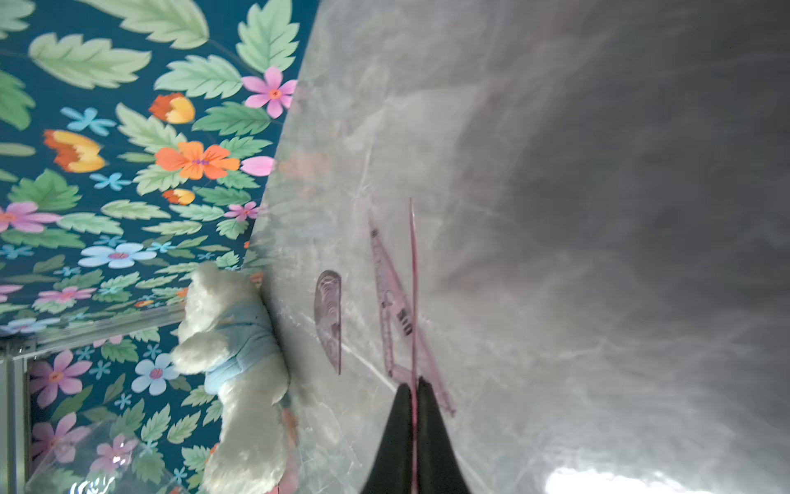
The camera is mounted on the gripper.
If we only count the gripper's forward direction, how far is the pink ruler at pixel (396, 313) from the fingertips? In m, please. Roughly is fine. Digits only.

0.09

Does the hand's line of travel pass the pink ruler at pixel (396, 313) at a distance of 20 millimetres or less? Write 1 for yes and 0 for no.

0

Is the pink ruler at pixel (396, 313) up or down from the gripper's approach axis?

down

